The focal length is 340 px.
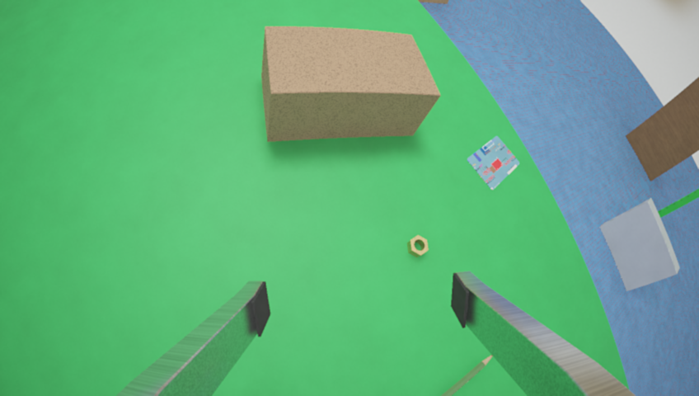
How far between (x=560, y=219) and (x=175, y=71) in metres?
0.577

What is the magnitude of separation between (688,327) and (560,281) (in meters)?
2.402

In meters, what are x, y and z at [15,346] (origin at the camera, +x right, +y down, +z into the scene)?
(-0.340, 0.152, 0.194)

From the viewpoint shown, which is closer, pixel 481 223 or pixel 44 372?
pixel 44 372

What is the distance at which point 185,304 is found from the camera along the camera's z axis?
272 millimetres

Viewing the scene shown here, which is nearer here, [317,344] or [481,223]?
[317,344]

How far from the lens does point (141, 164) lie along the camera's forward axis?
31.4cm

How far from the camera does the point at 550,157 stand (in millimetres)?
1483

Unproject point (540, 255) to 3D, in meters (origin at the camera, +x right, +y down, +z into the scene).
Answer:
(0.255, 0.077, 0.394)

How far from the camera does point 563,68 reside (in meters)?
1.985

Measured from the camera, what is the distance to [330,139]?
385 mm

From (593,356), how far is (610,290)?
4.292 ft

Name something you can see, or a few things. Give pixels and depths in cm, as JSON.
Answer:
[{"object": "pencil", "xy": [466, 377], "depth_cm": 29.8}, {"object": "nut", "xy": [422, 244], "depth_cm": 35.1}, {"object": "box", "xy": [343, 83], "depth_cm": 31.7}, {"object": "card", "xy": [493, 162], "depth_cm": 43.8}]

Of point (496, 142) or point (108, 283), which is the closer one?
point (108, 283)

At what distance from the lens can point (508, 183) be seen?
0.430 meters

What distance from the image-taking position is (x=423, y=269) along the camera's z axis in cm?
34.6

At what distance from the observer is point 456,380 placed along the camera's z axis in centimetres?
30.1

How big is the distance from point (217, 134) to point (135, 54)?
0.197 m
